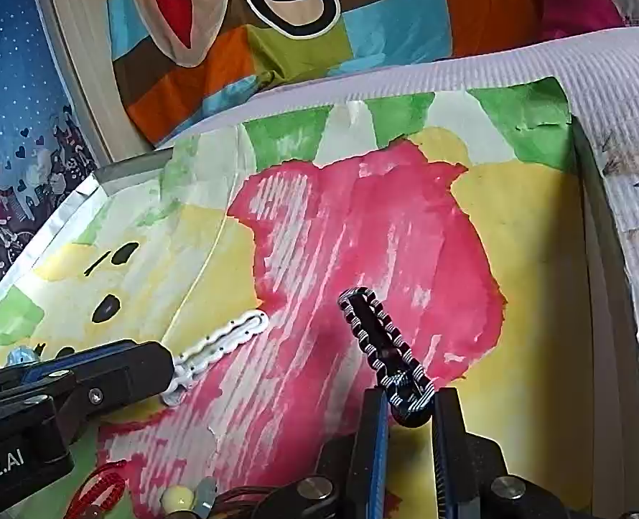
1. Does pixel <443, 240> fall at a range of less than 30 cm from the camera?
Yes
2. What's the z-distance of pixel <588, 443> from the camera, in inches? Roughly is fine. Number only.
4
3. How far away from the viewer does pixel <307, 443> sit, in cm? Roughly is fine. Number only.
14
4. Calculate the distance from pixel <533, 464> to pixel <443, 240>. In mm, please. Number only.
98
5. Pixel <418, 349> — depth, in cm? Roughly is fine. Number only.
15
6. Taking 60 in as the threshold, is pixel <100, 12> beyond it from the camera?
No
